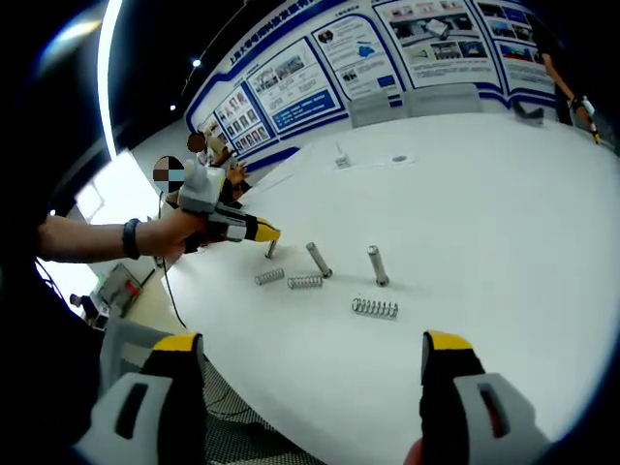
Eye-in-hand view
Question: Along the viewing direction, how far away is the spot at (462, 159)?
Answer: About 0.355 meters

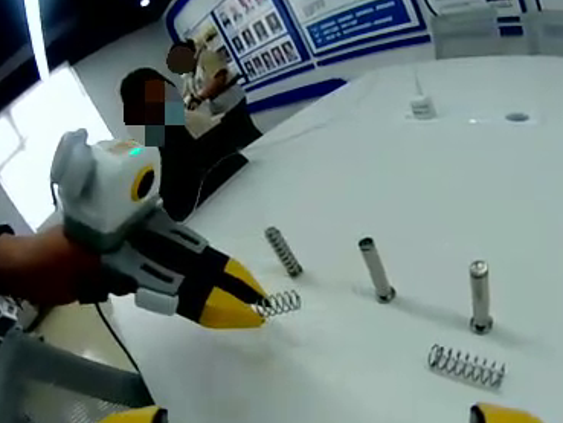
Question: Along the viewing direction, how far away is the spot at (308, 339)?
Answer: About 0.244 meters

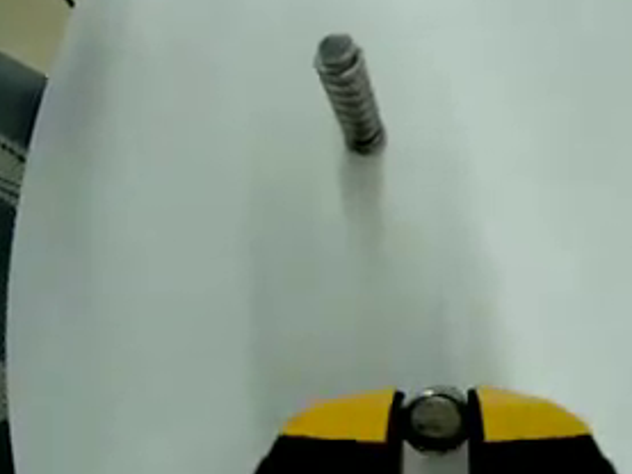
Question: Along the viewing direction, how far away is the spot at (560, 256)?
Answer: About 0.153 meters

